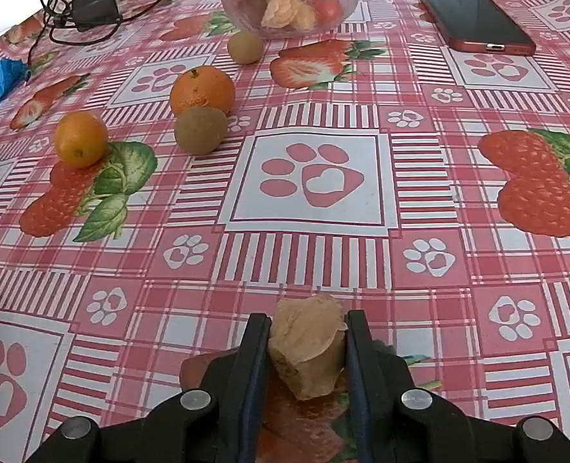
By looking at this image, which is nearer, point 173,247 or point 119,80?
point 173,247

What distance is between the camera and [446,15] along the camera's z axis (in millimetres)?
287

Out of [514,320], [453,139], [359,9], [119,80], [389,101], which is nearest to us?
[514,320]

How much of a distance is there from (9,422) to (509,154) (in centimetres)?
25.8

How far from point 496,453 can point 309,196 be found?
0.130 meters

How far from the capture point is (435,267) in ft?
0.461

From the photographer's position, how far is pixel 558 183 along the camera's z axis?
0.515 ft

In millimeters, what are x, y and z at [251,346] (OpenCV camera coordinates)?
(-9, 29, 96)

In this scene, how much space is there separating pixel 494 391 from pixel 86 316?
0.505 feet

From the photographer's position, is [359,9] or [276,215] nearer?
[276,215]

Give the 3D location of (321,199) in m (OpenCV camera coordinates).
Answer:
(0.016, -0.014, 0.171)

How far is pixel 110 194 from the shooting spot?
0.196m

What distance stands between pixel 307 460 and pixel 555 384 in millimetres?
84

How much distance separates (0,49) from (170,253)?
0.564m

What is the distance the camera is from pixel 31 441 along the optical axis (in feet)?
0.364

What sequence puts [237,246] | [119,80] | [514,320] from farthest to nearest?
[119,80] > [237,246] > [514,320]

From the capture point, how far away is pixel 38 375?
13.0 centimetres

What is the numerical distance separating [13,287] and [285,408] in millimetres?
147

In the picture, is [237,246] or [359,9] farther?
[359,9]

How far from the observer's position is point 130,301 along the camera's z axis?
14.9 centimetres

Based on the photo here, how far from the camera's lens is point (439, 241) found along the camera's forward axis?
5.82 inches

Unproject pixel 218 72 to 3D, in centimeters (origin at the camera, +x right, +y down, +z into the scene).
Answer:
(-3.9, -9.1, 21.3)

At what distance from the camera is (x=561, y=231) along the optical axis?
0.140m
